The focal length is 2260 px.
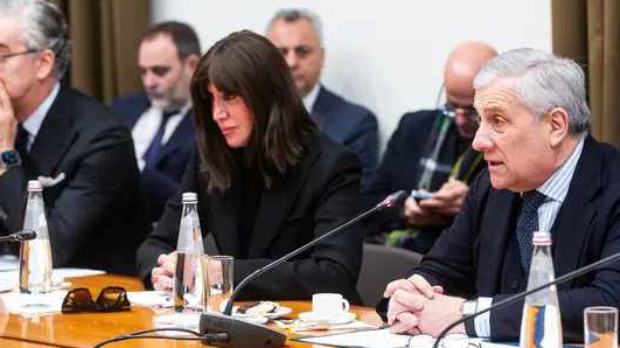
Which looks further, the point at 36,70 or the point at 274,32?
the point at 274,32

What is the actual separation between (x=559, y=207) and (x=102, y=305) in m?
1.16

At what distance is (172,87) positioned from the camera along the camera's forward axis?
1078 cm

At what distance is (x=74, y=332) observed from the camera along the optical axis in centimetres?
502

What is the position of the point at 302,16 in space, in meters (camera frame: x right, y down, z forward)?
(-0.03, -0.69, 9.92)

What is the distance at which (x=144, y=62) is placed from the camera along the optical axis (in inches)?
427

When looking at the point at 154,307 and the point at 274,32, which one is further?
the point at 274,32

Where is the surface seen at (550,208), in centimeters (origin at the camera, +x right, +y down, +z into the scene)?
(57, 8, 537)

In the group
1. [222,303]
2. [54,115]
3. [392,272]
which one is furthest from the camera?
[54,115]

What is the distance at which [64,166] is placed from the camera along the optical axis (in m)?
7.74

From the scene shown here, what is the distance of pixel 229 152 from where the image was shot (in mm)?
6929

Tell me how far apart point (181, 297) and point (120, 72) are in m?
6.23

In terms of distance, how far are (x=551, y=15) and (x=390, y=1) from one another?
5.35ft

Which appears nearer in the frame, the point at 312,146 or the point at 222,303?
the point at 222,303

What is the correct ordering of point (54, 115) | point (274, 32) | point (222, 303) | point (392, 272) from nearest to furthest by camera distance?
point (222, 303) → point (392, 272) → point (54, 115) → point (274, 32)

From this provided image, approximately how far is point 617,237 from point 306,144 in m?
1.98

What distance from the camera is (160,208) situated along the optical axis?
9872mm

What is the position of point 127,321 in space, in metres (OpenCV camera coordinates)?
(-0.43, 0.35, 5.29)

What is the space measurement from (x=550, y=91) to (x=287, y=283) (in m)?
1.28

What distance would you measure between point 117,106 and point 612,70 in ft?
12.7

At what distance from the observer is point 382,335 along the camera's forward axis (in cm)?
490

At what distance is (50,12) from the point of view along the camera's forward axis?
26.8ft

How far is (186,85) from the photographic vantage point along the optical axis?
10.8 meters
